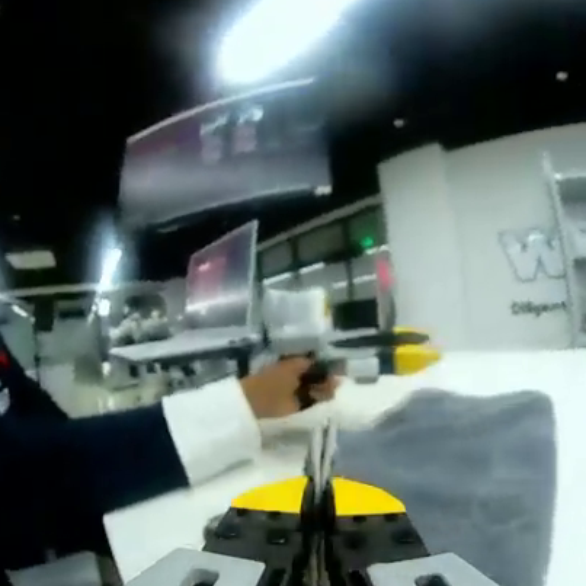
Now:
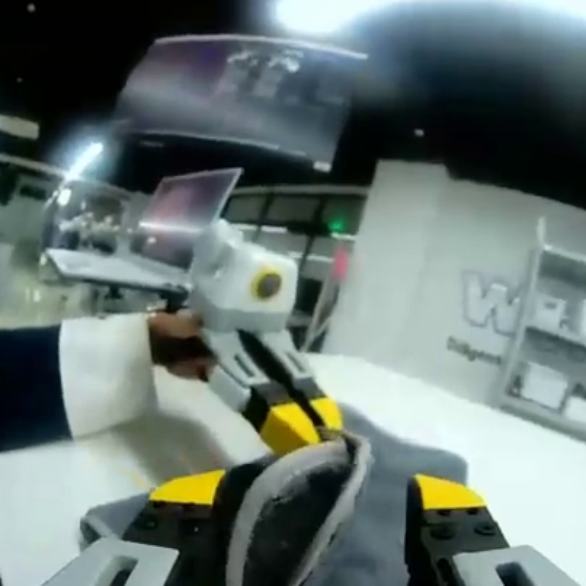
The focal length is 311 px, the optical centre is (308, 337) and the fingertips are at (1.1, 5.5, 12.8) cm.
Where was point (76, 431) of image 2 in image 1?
[193, 477]
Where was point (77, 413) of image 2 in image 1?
[192, 462]
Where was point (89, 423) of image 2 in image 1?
[204, 468]
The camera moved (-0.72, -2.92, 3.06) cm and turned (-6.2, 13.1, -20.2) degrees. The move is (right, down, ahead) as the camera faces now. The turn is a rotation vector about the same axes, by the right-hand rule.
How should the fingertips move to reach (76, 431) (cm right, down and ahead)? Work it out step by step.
Match in image 1: (193, 477)
Lens distortion: too large to triangulate
Depth by eye ~ 19.5 cm
Right of the camera ~ -19.2 cm
Down from the camera ~ 7.7 cm
From the fingertips = (right, down, depth) - fingertips = (-19.2, 7.7, 19.5) - (1.1, 5.5, 12.8) = (-20.3, 2.2, 6.7) cm
If I closed now, would that point be between the fingertips? no
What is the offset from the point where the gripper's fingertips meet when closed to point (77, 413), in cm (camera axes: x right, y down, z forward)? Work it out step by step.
Match in image 1: (192, 462)
Lens distortion: too large to triangulate
Depth by eye ~ 19.5 cm
Right of the camera ~ -18.7 cm
Down from the camera ~ 6.2 cm
From the fingertips = (right, down, depth) - fingertips = (-18.7, 6.2, 19.5) - (1.1, 5.5, 12.8) = (-19.8, 0.7, 6.7) cm
If I closed now, would that point be between the fingertips? no
